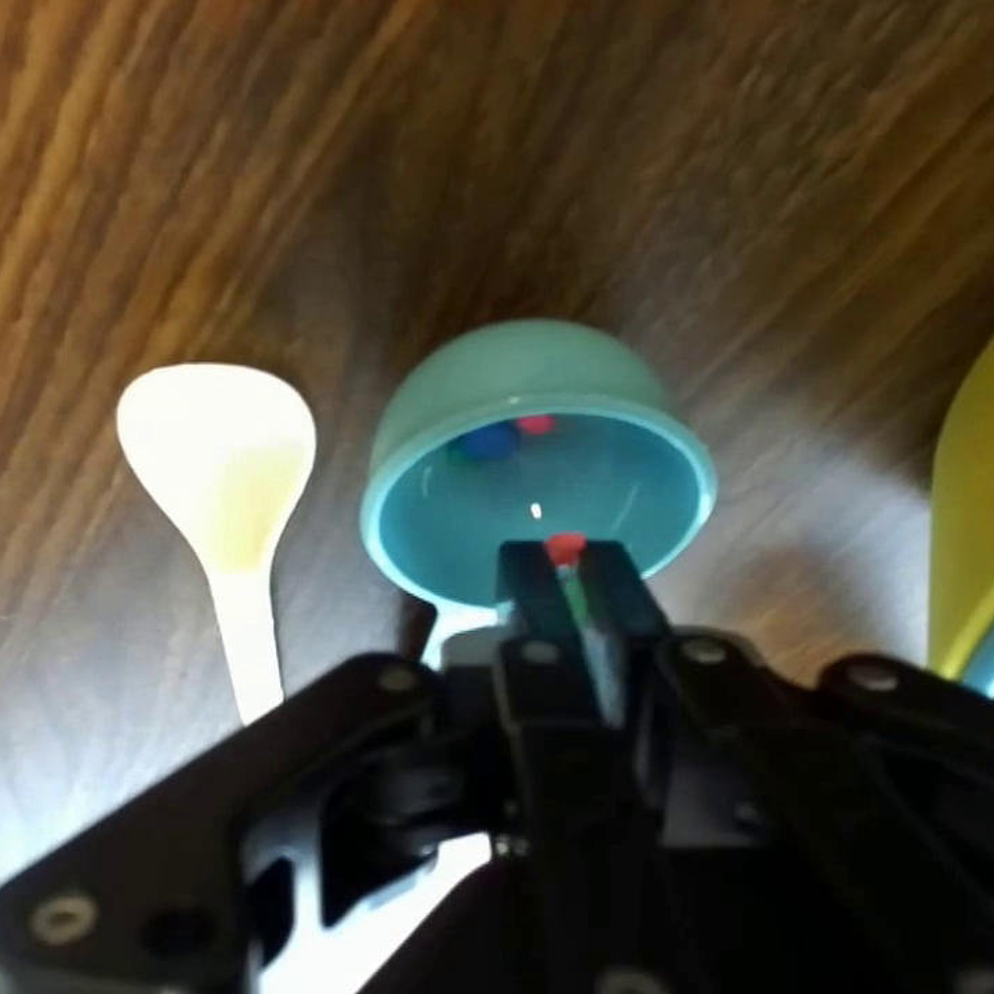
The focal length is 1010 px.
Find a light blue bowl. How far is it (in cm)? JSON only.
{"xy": [609, 478], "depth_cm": 19.1}
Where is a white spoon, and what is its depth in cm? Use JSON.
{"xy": [217, 430], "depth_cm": 19.7}
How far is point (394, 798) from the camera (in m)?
0.120
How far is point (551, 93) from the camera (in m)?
0.162
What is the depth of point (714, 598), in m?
0.250
